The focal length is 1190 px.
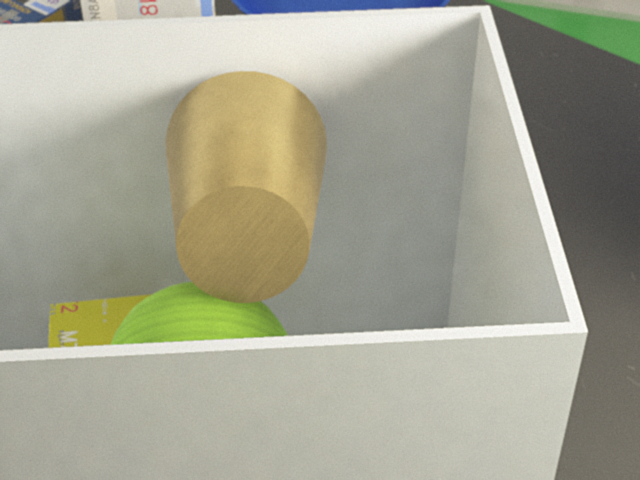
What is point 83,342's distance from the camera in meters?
0.585

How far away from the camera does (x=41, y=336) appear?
2.208 feet

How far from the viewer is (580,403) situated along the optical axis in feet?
2.156

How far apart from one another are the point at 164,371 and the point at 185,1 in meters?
0.278

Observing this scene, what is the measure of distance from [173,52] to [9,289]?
0.181 m

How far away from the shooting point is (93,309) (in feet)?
1.972

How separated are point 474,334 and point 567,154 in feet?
1.433

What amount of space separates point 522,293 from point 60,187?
0.247m

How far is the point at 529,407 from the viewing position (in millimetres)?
428

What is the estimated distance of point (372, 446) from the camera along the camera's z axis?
1.437 feet

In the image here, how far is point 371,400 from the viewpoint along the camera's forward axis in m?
0.419

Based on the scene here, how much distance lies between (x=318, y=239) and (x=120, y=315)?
112mm

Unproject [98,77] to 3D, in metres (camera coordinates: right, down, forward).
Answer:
(-0.103, -0.075, 0.553)

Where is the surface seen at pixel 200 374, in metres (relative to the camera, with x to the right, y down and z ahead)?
(-0.041, 0.046, 0.404)

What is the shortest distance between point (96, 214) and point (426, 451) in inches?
9.73

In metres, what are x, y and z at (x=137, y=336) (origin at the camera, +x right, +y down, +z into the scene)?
(-0.075, 0.040, 0.492)

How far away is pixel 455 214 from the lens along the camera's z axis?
628mm

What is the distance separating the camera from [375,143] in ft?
1.940

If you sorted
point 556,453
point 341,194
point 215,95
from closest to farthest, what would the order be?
point 556,453
point 215,95
point 341,194

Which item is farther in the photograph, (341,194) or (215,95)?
(341,194)

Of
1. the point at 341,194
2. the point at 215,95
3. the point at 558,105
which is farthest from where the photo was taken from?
the point at 558,105

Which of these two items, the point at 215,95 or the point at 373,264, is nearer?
the point at 215,95

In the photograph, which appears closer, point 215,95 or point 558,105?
point 215,95
